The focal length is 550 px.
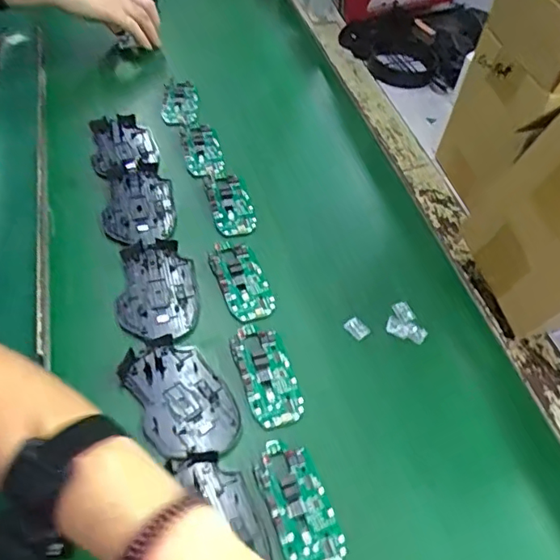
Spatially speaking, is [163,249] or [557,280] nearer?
[557,280]

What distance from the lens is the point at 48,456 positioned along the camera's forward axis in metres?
0.282

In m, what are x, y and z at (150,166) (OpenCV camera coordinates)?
(-0.131, -0.114, 0.555)

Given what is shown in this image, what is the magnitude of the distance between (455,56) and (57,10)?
1.696 feet

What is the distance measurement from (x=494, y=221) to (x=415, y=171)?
0.163 metres

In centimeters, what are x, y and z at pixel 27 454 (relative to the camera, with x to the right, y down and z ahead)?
(-12.9, 9.0, 28.1)

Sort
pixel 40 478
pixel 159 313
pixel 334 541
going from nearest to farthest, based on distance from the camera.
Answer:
1. pixel 40 478
2. pixel 334 541
3. pixel 159 313

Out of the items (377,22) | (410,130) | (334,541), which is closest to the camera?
(334,541)

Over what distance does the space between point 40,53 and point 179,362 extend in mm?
341

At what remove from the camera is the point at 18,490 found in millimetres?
282

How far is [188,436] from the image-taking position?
422mm

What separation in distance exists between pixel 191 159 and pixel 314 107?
0.981ft

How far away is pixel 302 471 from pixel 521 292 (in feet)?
0.790

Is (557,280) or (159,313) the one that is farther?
(159,313)

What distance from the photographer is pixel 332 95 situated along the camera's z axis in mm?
789

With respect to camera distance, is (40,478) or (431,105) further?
(431,105)

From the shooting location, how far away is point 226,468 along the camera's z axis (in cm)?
41.1

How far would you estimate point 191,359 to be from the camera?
0.459 m

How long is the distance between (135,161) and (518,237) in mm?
369

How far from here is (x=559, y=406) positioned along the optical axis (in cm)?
46.7

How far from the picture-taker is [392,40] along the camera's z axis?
0.787 meters

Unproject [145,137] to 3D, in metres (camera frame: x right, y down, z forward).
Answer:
(-0.142, -0.150, 0.581)

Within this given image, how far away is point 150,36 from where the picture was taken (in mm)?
587
